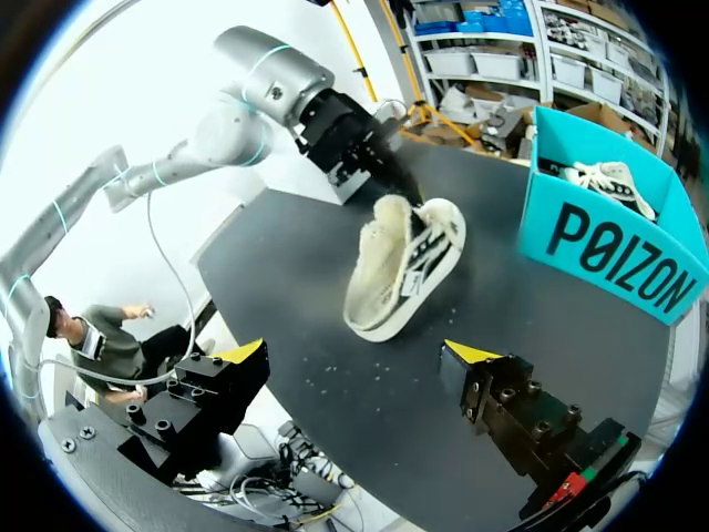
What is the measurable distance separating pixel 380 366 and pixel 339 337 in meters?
0.080

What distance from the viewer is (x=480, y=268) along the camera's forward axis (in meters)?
0.324

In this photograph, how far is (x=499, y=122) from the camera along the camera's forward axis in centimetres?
123.9

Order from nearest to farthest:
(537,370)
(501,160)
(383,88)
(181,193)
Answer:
1. (537,370)
2. (501,160)
3. (181,193)
4. (383,88)

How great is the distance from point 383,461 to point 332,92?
1.515 ft

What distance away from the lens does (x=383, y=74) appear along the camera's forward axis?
5.525 feet

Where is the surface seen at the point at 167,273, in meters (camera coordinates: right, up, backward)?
(-1.307, -0.075, -1.252)

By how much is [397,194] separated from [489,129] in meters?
1.605

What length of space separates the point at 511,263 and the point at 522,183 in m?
0.218

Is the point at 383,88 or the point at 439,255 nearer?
the point at 439,255

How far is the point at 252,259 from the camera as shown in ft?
1.791

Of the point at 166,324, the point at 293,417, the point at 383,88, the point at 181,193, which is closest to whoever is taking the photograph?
the point at 293,417

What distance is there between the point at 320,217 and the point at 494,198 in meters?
0.386

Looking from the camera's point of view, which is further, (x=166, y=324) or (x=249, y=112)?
(x=166, y=324)

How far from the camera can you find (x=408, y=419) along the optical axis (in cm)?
24.0

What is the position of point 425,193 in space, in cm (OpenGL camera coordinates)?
(15.1, 14.6, -46.5)

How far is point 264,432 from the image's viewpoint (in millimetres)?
864

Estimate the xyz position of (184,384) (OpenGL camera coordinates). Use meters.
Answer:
(-0.063, -0.045, -0.061)

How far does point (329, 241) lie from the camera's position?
1.576 feet

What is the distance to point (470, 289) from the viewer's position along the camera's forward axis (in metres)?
0.312

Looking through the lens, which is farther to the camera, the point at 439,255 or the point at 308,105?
the point at 439,255

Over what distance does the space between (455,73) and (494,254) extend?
2.141 meters

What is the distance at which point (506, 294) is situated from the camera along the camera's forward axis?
0.285 metres
